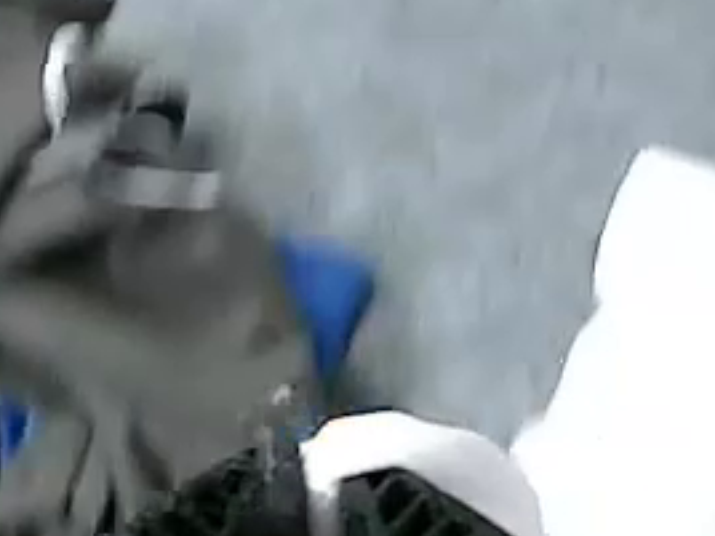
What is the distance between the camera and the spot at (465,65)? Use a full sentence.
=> The spot at (465,65) lies at roughly 376 millimeters from the camera.
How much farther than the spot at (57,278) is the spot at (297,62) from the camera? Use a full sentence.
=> The depth gap between the spot at (57,278) and the farther spot at (297,62) is 68 millimeters.
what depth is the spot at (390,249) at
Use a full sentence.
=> From the viewpoint of this photo, the spot at (390,249) is 350 millimeters away.
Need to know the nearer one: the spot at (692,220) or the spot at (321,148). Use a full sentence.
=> Depth-wise, of the spot at (692,220) and the spot at (321,148), the nearer is the spot at (692,220).
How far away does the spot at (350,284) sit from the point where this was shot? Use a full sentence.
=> From the viewpoint of this photo, the spot at (350,284) is 344 millimeters away.
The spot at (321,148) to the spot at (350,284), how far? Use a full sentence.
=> The straight-line distance between the spot at (321,148) and the spot at (350,284) is 56 millimeters.
